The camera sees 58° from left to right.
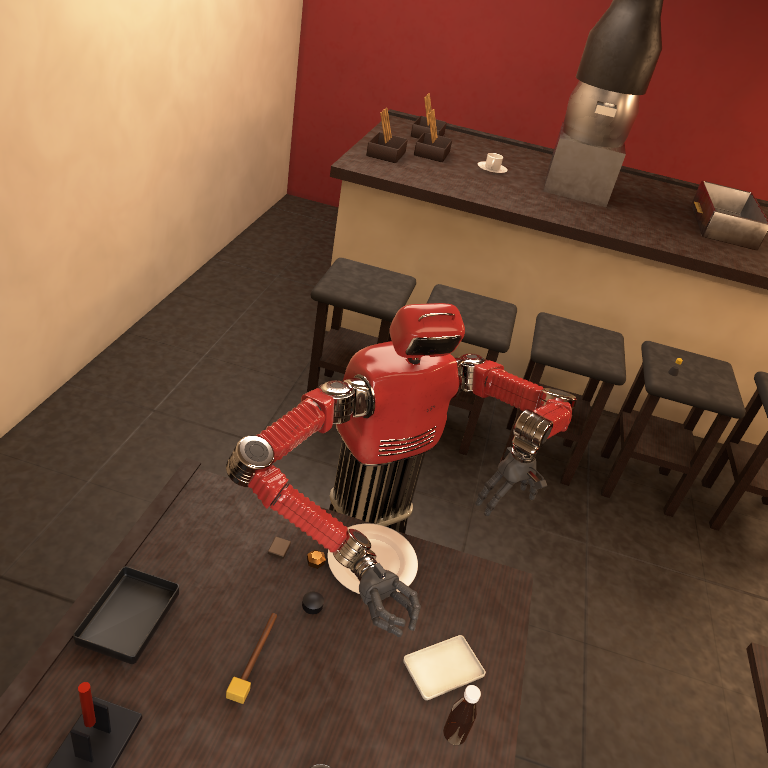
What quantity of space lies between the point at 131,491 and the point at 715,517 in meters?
2.781

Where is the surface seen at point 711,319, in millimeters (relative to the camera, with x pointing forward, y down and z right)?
(3660, -343, 1744)

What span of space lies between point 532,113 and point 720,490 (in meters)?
3.065

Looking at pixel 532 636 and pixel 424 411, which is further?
pixel 532 636

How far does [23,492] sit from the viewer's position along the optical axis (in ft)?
9.530

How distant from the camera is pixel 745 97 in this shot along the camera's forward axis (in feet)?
15.600

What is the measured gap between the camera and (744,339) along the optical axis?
367.3 cm

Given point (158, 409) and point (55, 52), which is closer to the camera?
point (55, 52)

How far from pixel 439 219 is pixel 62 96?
6.191 feet

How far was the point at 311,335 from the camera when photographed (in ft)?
13.944

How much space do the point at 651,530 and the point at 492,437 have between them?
0.914 meters

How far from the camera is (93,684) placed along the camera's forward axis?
5.096ft

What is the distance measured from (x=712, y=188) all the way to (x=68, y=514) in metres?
3.862

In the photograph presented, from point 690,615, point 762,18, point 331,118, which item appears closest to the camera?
point 690,615

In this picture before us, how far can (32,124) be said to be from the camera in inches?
108.96

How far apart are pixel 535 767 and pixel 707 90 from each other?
4503 mm

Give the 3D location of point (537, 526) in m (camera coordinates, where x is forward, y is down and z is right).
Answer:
(3.244, 0.672, 0.724)

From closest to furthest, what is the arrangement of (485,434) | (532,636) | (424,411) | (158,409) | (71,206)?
1. (424,411)
2. (532,636)
3. (71,206)
4. (158,409)
5. (485,434)

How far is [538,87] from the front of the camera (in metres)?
5.050

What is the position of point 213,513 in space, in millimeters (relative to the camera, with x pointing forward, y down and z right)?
(2010, 379, -499)

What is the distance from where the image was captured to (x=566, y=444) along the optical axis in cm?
376.7

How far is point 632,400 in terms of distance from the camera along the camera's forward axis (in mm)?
3518

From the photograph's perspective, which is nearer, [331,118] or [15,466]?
[15,466]
